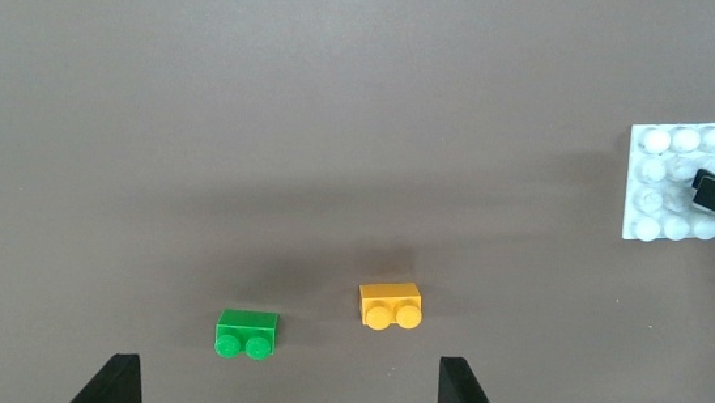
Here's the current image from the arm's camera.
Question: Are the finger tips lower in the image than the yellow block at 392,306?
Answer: Yes.

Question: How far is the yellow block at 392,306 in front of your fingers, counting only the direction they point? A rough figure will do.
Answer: About 14 in.

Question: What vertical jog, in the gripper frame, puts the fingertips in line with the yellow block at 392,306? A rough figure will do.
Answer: Move the gripper 4 in down.

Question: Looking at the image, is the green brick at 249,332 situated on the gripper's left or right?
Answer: Hmm, left.

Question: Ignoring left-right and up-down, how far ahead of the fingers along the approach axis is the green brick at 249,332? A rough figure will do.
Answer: 14 in along the approach axis.

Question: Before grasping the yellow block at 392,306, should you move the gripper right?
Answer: yes

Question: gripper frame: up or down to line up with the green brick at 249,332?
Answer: Shift down.

